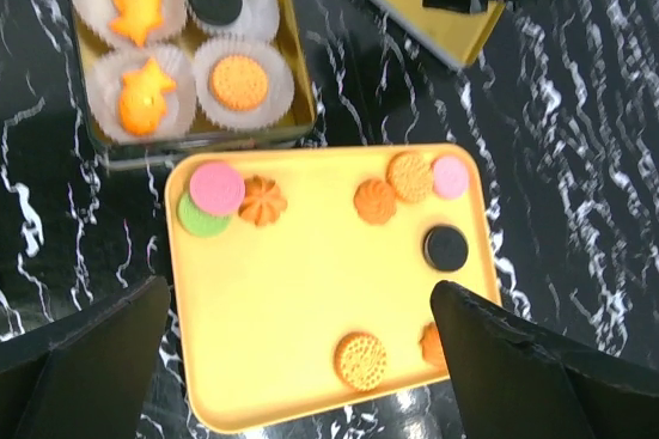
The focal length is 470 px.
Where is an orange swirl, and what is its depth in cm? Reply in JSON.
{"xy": [374, 195], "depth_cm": 42.5}
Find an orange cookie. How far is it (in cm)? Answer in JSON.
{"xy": [359, 357], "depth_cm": 39.9}
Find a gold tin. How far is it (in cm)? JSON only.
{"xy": [96, 47], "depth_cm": 36.3}
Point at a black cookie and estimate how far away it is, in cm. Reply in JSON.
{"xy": [215, 1], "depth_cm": 39.4}
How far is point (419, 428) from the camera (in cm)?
42.6
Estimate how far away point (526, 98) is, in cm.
53.0
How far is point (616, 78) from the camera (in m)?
0.590
